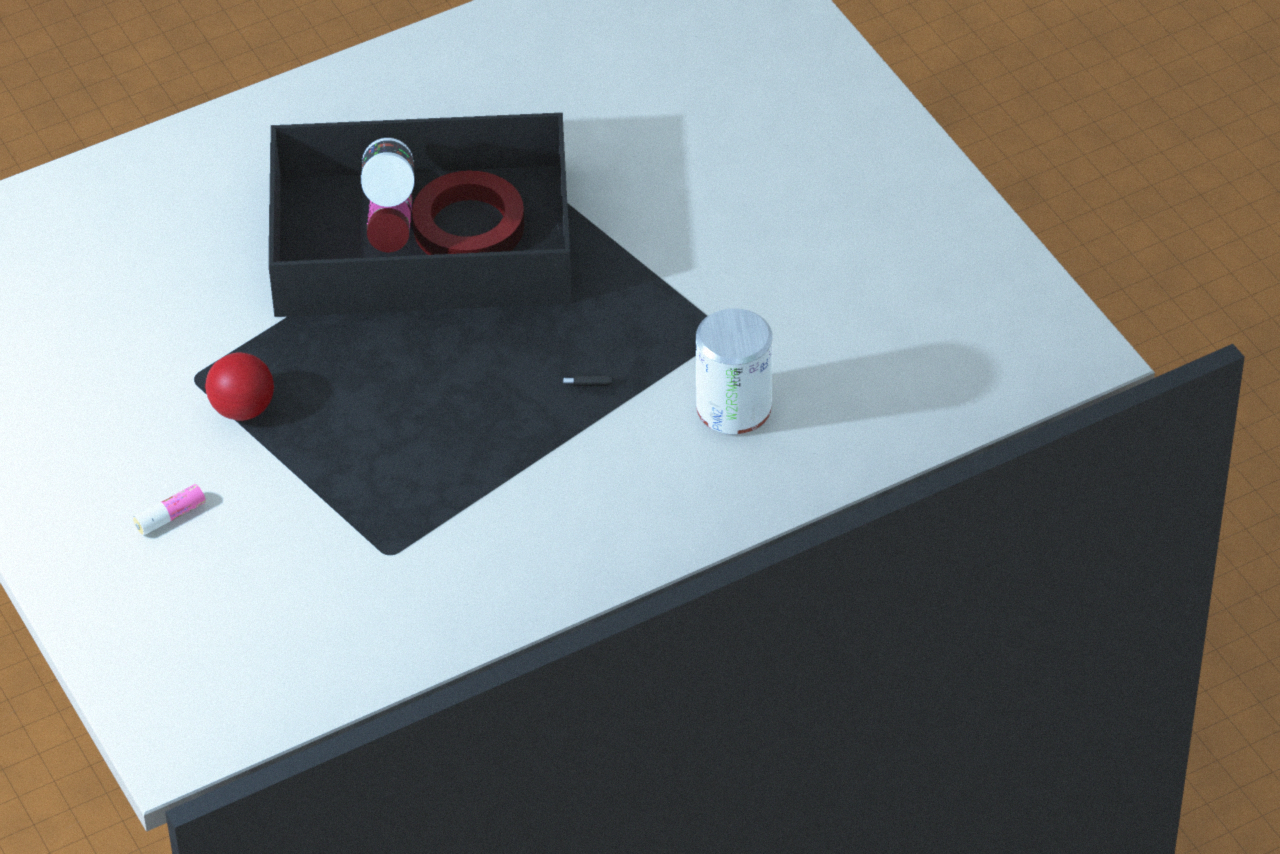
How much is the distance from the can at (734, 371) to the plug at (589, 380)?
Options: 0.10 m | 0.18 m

0.18 m

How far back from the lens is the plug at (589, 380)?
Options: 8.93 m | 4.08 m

4.08 m

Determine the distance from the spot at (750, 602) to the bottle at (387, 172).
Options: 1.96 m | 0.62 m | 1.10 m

0.62 m

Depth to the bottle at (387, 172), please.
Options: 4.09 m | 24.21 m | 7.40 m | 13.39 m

4.09 m

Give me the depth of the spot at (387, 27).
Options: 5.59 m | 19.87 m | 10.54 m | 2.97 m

5.59 m

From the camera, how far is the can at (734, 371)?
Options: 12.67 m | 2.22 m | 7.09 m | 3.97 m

3.97 m

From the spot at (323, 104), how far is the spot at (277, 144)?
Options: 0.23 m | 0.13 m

0.13 m

